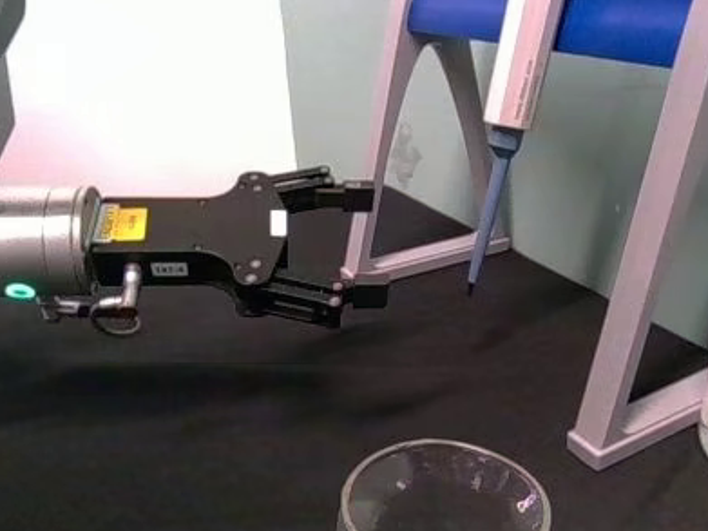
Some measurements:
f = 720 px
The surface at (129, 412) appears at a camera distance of 452 millimetres.
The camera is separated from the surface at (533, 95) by 405 millimetres.
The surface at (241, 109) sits 1080 millimetres from the camera.
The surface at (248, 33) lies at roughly 1044 millimetres from the camera.
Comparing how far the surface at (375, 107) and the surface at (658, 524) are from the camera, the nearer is the surface at (658, 524).
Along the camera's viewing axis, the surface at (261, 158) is 1121 millimetres out.
